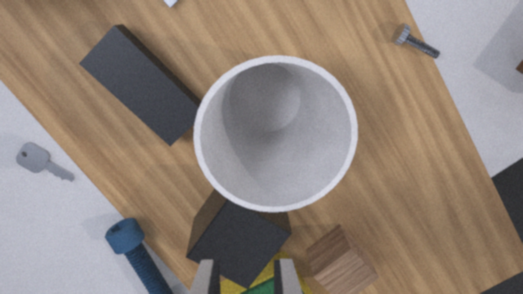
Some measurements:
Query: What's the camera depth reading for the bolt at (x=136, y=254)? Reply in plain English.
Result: The bolt at (x=136, y=254) sits about 294 mm away.
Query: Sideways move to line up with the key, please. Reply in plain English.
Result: Just about 150 mm to the left.
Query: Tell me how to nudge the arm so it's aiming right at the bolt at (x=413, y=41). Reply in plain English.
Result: Jog 107 mm to the right and 84 mm up.
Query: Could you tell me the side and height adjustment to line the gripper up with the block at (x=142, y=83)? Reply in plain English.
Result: You'd go 68 mm to the left and 59 mm up.
